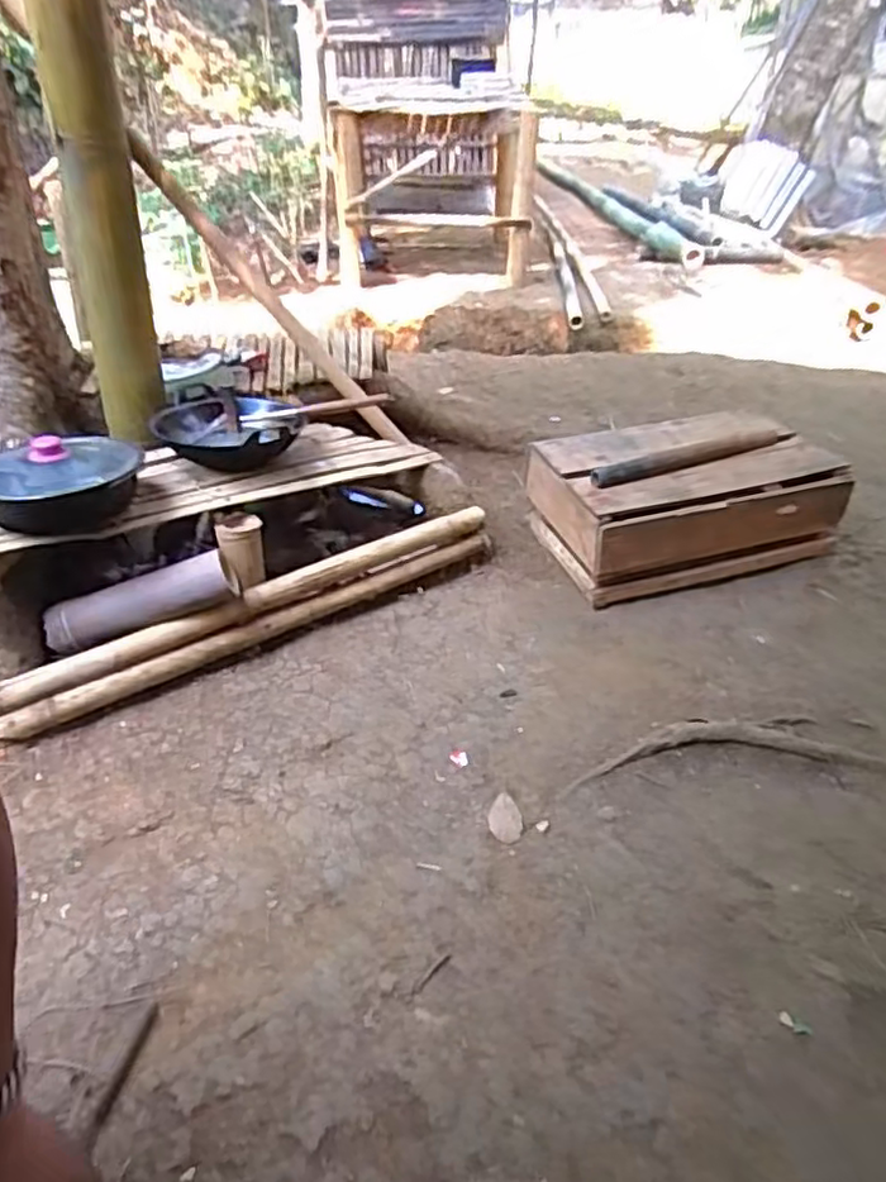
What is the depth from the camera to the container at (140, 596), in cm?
125.4
